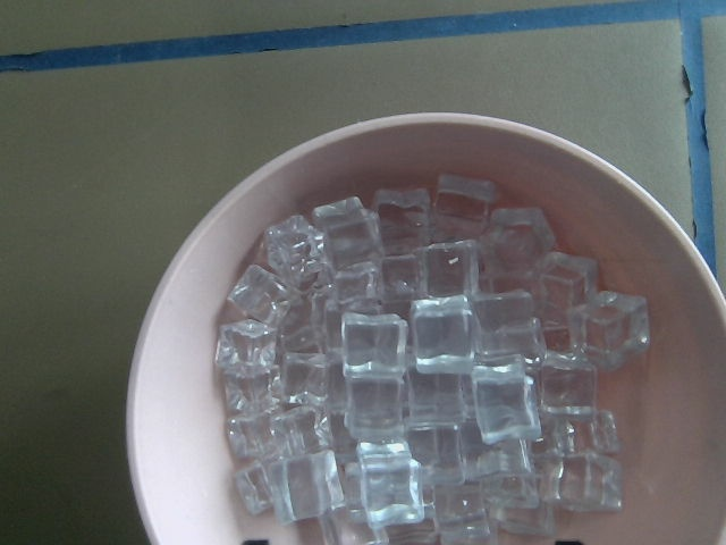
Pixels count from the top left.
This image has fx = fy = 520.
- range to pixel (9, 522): 0.276 m
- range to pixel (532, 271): 0.213 m
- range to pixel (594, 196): 0.182 m
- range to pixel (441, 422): 0.208 m
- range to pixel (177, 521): 0.187 m
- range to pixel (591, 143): 0.265 m
